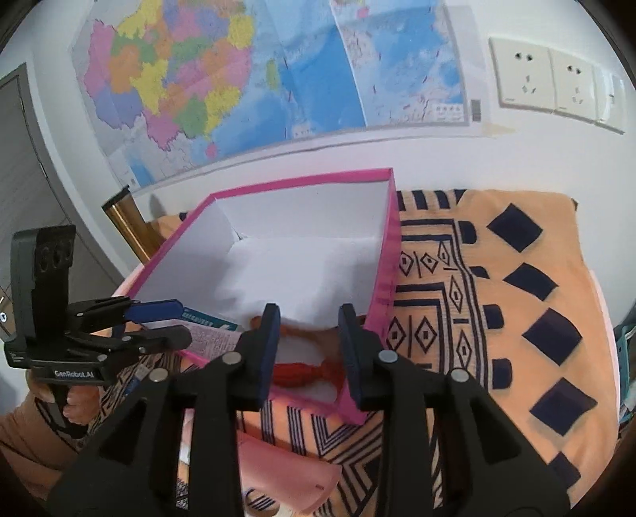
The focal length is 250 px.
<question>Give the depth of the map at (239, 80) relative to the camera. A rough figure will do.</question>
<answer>Roughly 28 cm</answer>
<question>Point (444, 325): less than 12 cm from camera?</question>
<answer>No</answer>
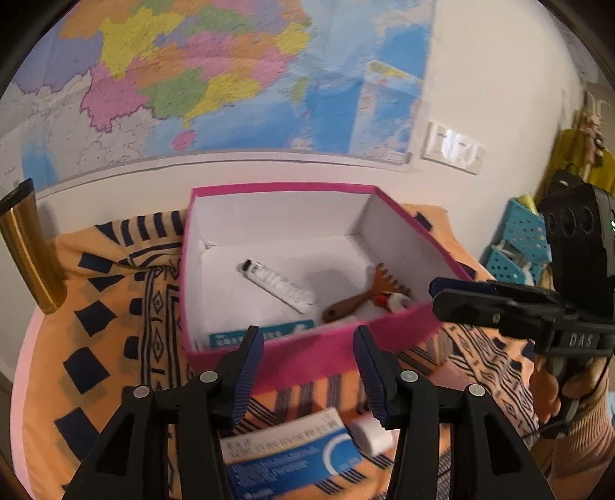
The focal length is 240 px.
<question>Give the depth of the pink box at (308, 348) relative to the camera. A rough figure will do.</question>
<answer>Roughly 16 cm</answer>
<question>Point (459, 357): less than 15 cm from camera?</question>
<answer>No</answer>
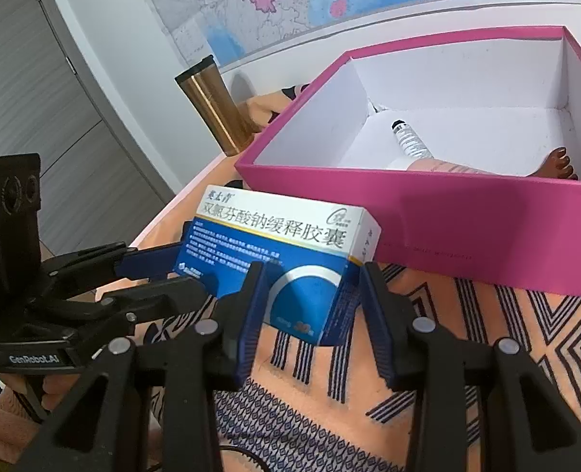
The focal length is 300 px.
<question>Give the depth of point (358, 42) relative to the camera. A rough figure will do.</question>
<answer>Roughly 37 cm</answer>
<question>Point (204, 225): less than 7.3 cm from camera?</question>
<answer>No</answer>
